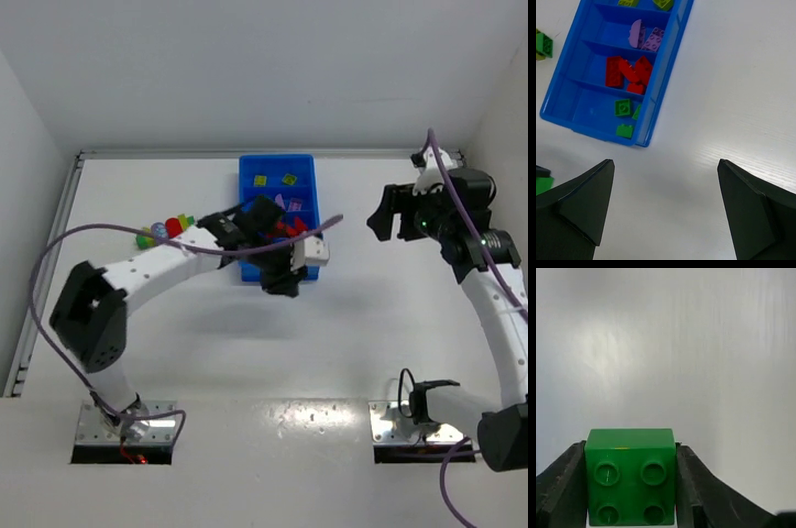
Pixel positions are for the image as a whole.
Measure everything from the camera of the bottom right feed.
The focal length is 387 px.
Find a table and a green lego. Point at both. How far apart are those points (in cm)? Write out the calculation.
Table: at (724, 317), depth ~ 29.3 cm
Green lego: at (631, 476), depth ~ 12.6 cm
Gap in the image plane ~ 11.0 cm
Depth gap = 29.3 - 12.6 = 16.7 cm
Distance = sqrt(gap in the image plane**2 + depth gap**2) = sqrt(11.0**2 + 16.7**2) = 20.0 cm
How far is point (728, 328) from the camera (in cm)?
29.4
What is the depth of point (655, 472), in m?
0.126
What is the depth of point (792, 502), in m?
0.303
